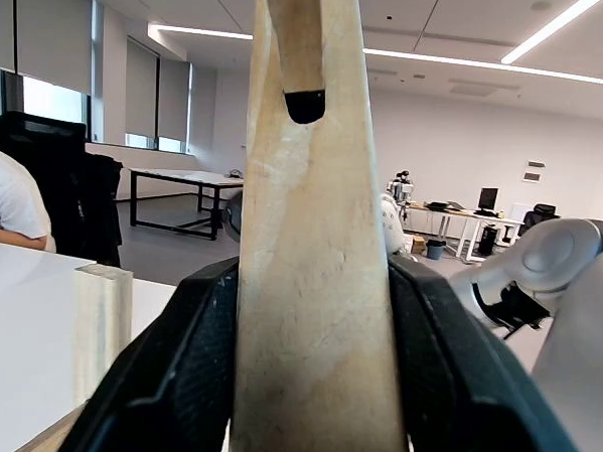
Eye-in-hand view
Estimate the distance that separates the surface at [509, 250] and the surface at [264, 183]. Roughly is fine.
It's about 339 millimeters.
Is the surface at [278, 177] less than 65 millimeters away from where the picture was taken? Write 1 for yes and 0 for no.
0
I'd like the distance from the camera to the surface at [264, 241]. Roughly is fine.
Close to 80 millimeters.
